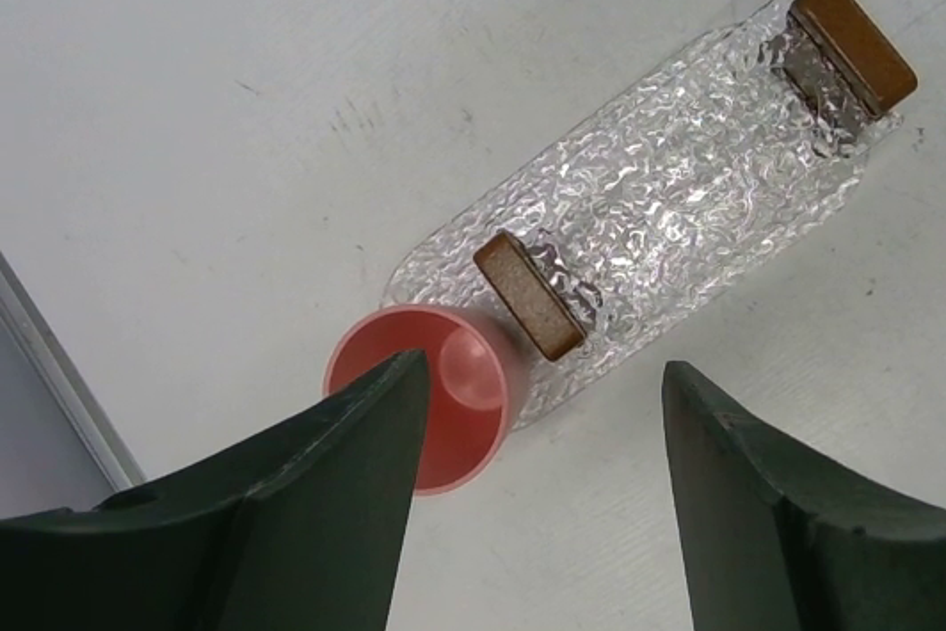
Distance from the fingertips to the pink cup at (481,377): 24 cm.
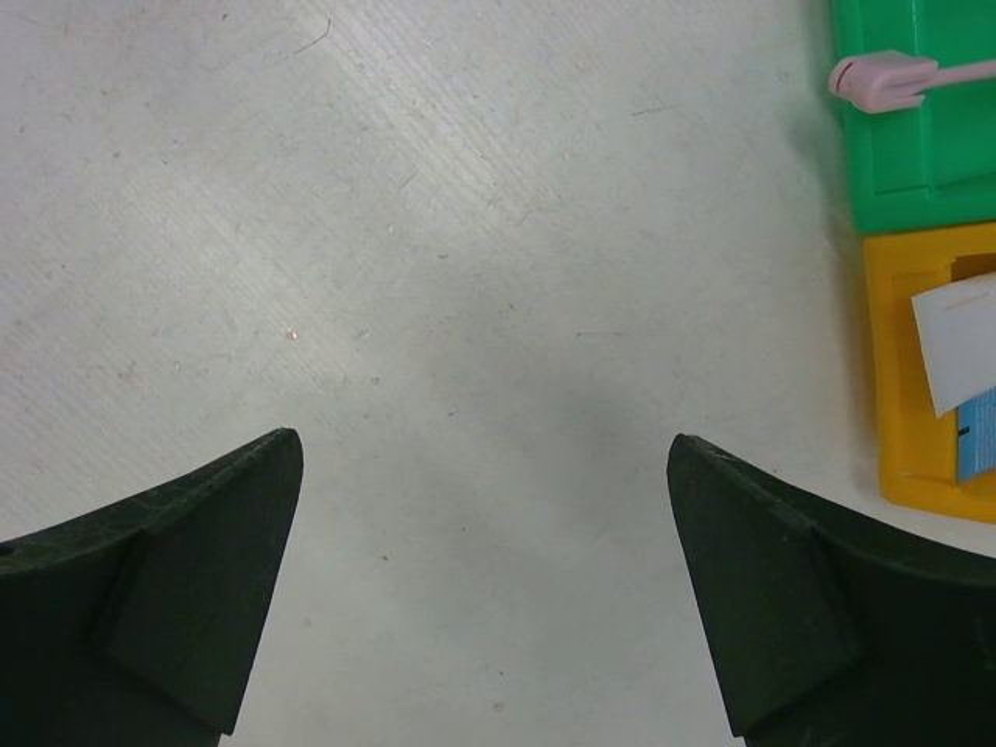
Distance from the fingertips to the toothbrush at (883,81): 19 cm.
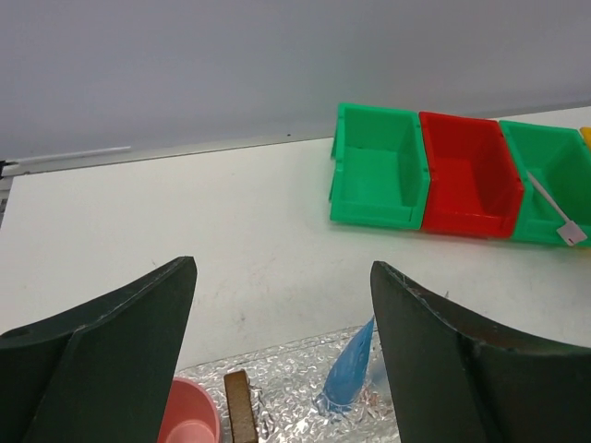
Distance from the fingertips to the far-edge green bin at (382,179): 44 cm.
